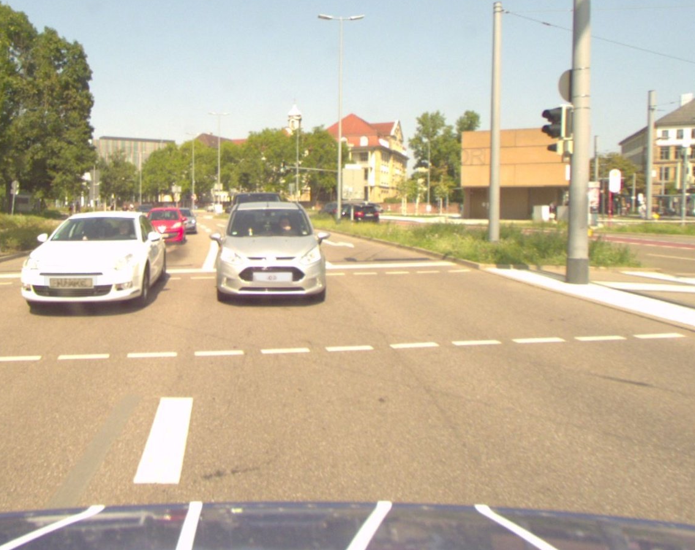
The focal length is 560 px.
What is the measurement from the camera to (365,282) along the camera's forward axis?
12.0 meters

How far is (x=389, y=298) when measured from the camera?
10180mm

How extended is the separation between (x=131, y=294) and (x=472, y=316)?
4.90 m

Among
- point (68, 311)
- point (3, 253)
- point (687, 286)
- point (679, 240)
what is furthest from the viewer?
point (679, 240)

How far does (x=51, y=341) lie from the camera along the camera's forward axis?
6.38m

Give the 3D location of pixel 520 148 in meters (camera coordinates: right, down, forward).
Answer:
(13.29, -10.51, 50.34)

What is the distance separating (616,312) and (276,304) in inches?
191

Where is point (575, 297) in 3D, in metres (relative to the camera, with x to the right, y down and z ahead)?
(3.53, 0.31, 10.61)

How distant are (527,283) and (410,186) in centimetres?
5671

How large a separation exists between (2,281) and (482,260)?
11.0m

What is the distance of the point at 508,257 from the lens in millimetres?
14865

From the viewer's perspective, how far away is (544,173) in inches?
1975

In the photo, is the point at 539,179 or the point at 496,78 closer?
the point at 496,78

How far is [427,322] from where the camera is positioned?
27.3 ft

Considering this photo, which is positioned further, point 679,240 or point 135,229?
point 679,240

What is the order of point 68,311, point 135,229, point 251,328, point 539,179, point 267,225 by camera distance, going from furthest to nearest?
point 539,179 > point 267,225 > point 135,229 > point 68,311 > point 251,328

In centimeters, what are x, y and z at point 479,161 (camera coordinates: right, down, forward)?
(1041, -972, 5116)

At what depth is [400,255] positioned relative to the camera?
17597mm

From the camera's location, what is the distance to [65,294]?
691cm

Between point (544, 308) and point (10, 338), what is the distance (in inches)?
308

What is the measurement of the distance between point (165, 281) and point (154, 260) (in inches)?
81.4

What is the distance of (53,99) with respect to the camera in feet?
131
